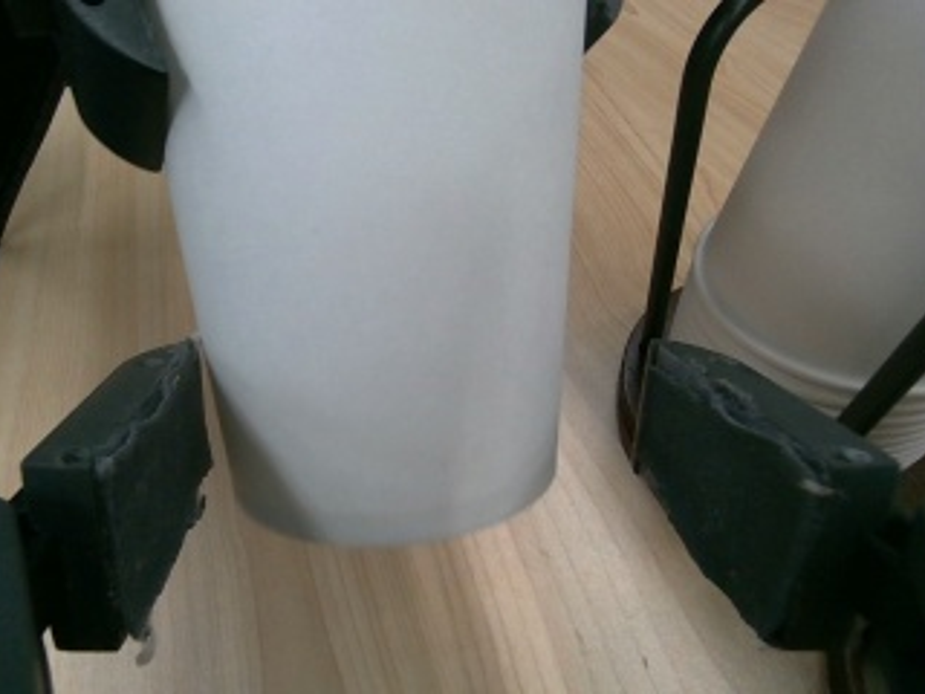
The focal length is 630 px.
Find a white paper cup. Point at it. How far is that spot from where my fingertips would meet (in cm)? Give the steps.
Where the fingertips would meet: pixel (421, 383), depth ≈ 11.2 cm
White paper cup: pixel (374, 261), depth ≈ 8.8 cm
Ahead = object depth - fingertip depth = 8.8 - 11.2 = -2.4 cm
Right of the fingertips ≈ -0.8 cm
Down from the fingertips ≈ -1.8 cm
Total distance = √(ahead² + right² + down²) = √((-2.4)² + (-0.8)² + (-1.8)²) = 3.1 cm
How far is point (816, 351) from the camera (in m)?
0.145
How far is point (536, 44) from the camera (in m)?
0.083
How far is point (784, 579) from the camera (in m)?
0.067
